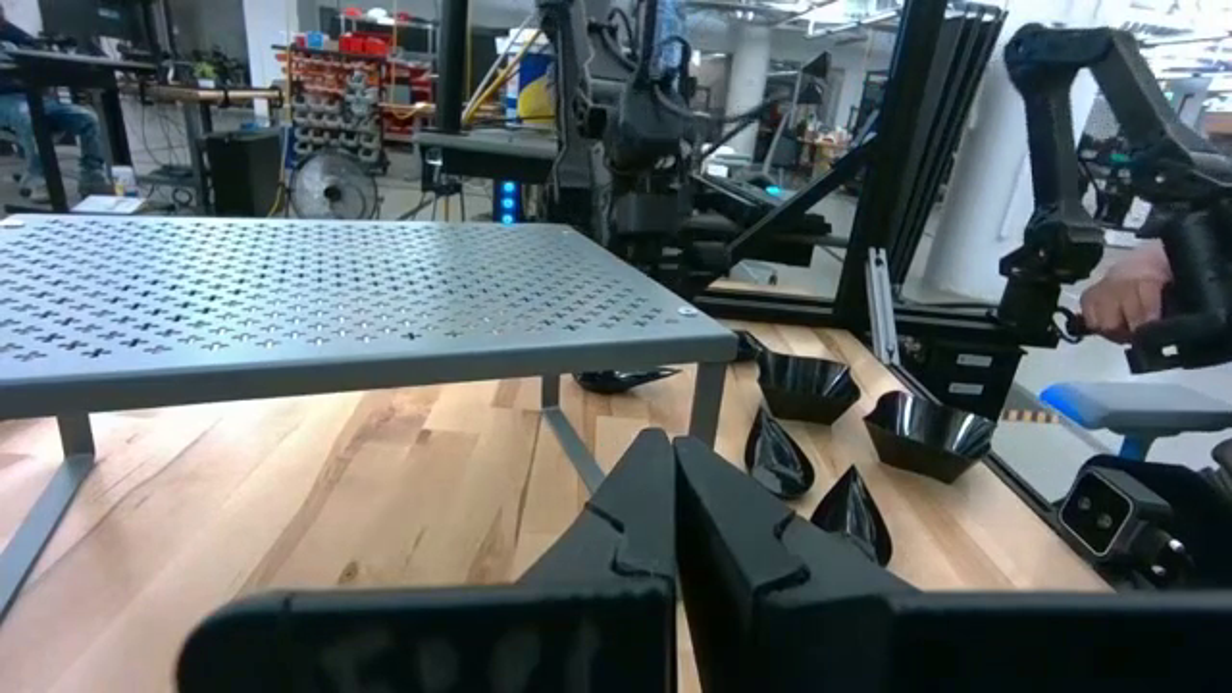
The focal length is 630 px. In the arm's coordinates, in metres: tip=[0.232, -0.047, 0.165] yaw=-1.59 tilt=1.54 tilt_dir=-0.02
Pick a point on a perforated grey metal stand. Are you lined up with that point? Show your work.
Perforated grey metal stand: at (168, 310)
Spot straight below the gripper: below the image
Offset right in the image ≈ -0.182 m
Offset up in the image ≈ 0.129 m
Image right, in the arm's axes = (cos(yaw), sin(yaw)) = (cos(-1.59), sin(-1.59)) = (-0.019, -1.000)
Image up, in the arm's axes = (-sin(yaw), cos(yaw)) = (1.000, -0.019)
Move = offset right × image right + offset up × image up = -0.182 × (-0.019, -1.000) + 0.129 × (1.000, -0.019) = (0.132, 0.180) m
Target = tip + move = (0.232, -0.047) + (0.132, 0.180) = (0.364, 0.133) m
Length of the move = √(0.132² + 0.180²) = 0.223 m
Lined up (within 0.02 m)? 0.223 ≥ 0.02, so no
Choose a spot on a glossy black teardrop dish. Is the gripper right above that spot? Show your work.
Glossy black teardrop dish: at (776, 462)
Spot straight below the gripper: below the image
Offset right in the image ≈ 0.118 m
Offset up in the image ≈ 0.290 m
Image right, in the arm's axes = (cos(yaw), sin(yaw)) = (cos(-1.59), sin(-1.59)) = (-0.019, -1.000)
Image up, in the arm's axes = (-sin(yaw), cos(yaw)) = (1.000, -0.019)
Move = offset right × image right + offset up × image up = 0.118 × (-0.019, -1.000) + 0.290 × (1.000, -0.019) = (0.288, -0.124) m
Target = tip + move = (0.232, -0.047) + (0.288, -0.124) = (0.520, -0.171) m
Length of the move = √(0.288² + (-0.124)²) = 0.314 m
Lined up (within 0.02 m)? 0.314 ≥ 0.02, so no
